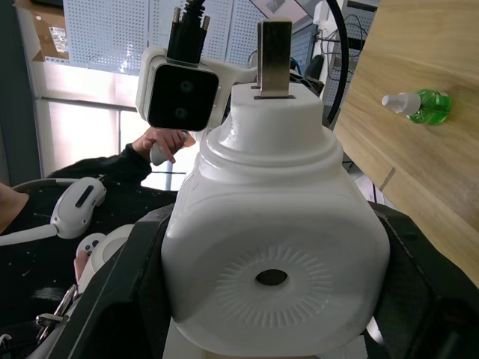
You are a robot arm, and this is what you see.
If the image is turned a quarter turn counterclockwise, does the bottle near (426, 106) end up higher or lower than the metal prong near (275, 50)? Higher.
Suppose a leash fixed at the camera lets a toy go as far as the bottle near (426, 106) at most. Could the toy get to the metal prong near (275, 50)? Yes.
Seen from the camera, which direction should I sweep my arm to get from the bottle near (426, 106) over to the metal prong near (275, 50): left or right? Left.
